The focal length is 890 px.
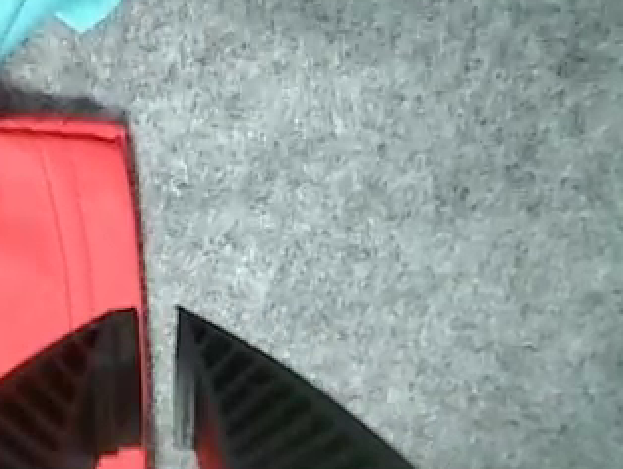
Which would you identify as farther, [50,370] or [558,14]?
[558,14]

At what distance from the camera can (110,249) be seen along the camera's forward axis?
192 millimetres

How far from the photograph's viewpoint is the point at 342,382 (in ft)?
0.722

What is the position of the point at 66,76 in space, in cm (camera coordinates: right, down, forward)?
(-4.9, -3.2, 17.6)

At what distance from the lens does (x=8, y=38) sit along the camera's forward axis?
0.522ft

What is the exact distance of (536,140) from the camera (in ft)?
0.661

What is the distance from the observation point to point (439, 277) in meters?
0.212

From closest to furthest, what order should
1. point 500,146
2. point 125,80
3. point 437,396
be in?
point 125,80, point 500,146, point 437,396

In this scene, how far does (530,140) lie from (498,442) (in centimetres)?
7.8

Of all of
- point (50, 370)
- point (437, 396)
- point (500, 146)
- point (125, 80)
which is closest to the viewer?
point (50, 370)

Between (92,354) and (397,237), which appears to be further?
(397,237)

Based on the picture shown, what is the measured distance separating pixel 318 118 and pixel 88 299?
65mm

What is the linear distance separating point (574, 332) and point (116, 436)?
0.137 m

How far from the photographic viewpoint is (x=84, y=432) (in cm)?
11.0

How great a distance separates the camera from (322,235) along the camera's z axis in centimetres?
20.2

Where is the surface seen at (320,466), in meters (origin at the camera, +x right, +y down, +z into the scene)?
(0.001, 0.025, 0.101)

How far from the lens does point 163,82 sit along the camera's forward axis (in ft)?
0.591

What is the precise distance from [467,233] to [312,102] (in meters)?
0.049

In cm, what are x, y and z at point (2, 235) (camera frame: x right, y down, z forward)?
(-6.6, 0.0, 18.6)

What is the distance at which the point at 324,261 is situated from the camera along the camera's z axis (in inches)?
8.07

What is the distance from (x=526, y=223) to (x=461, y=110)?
0.033 meters
